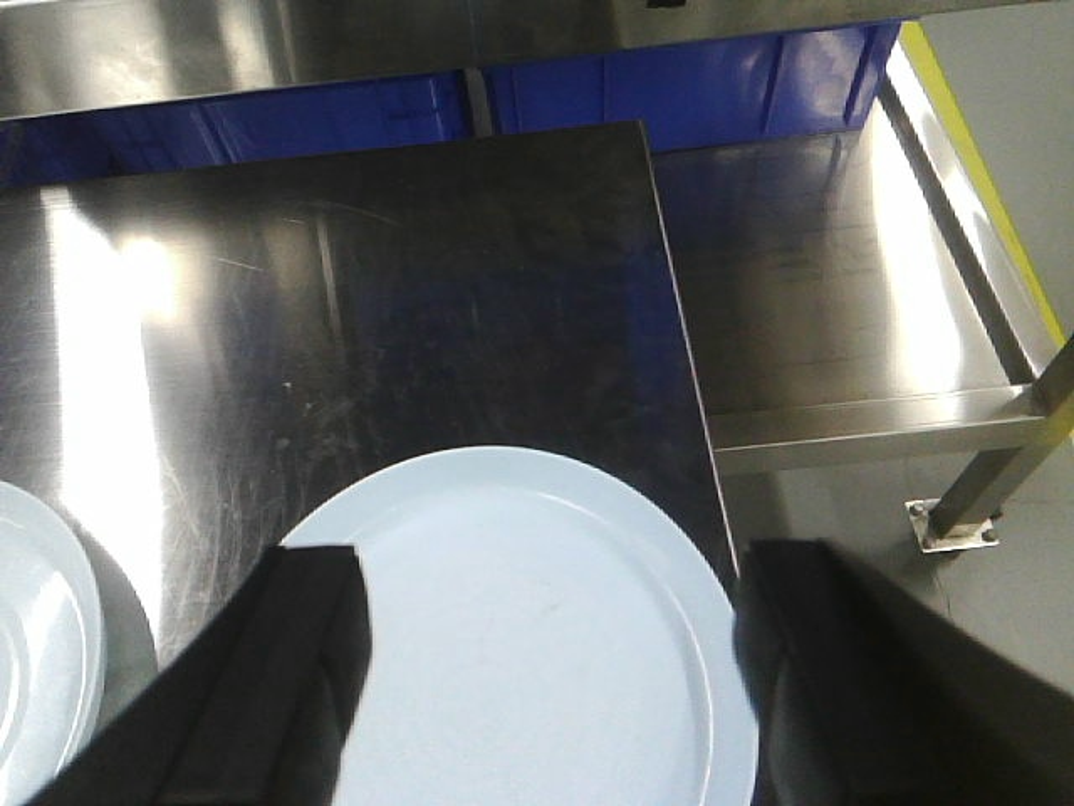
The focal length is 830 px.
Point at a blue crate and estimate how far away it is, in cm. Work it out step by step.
Position in the image: (750, 88)
Edges: (495, 117), (882, 74)
Apparent size = √((882 − 495)² + (117 − 74)²) = 389 px
Real size ≈ 43.4 cm
Depth = focal length × real size ÷ apparent size = 830 × 43.4 ÷ 389 = 92.6 cm
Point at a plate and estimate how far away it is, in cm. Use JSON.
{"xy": [554, 662], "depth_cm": 29.7}
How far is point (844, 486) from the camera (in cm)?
112.3
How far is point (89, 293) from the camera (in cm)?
41.9
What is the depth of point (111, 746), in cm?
7.7
